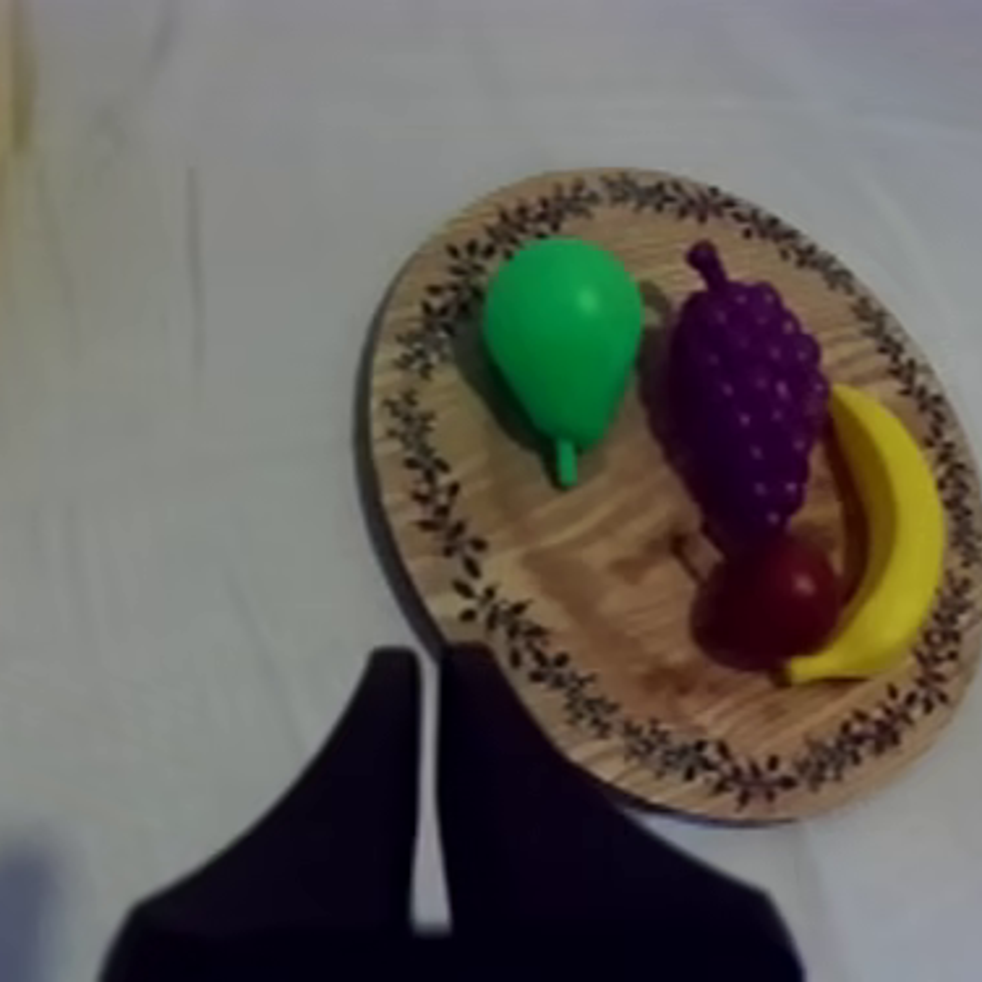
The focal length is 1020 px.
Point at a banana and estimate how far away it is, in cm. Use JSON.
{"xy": [886, 536], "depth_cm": 42.8}
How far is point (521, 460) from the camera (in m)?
0.433
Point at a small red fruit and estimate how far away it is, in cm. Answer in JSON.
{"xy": [771, 599], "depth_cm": 39.0}
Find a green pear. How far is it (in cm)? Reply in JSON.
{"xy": [562, 330], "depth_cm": 40.1}
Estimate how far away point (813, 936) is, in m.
0.365
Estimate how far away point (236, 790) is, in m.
0.350
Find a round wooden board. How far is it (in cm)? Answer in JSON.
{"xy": [575, 628], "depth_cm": 40.5}
